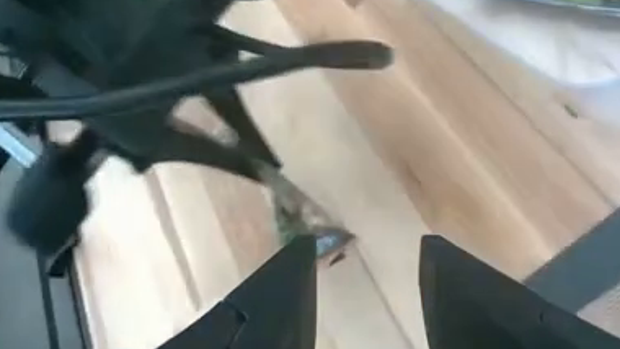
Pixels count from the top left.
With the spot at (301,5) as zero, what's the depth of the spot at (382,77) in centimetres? -6.3 cm.
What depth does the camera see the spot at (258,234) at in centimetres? 37.1 cm.
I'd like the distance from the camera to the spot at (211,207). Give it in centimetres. 40.9 cm.
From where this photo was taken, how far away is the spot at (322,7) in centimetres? 37.8 cm.
